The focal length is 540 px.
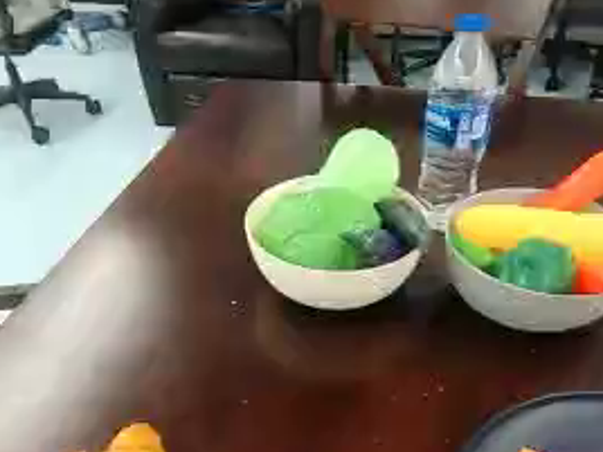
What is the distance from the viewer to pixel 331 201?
0.468 metres

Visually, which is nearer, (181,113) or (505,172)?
(505,172)

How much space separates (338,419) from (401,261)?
144 mm

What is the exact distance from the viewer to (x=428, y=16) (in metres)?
0.926

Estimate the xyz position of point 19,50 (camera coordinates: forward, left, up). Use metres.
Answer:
(2.416, 1.150, 0.688)

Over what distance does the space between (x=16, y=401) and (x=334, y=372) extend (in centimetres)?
25.3

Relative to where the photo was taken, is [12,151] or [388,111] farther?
[12,151]

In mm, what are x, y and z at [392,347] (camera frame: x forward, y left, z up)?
(449, -78, -103)

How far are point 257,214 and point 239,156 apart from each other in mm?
263

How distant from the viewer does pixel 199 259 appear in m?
0.567

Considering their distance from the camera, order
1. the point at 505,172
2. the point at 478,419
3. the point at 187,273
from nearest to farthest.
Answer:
the point at 478,419
the point at 187,273
the point at 505,172

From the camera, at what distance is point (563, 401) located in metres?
0.376

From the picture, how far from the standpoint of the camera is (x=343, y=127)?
0.851 metres

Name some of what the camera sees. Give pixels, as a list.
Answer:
- water bottle [462,124]

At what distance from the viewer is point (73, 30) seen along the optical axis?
3.692 m

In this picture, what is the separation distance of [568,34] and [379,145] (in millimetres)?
3100

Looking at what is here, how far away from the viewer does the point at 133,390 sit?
1.351 ft

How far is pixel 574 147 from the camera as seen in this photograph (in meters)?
0.785
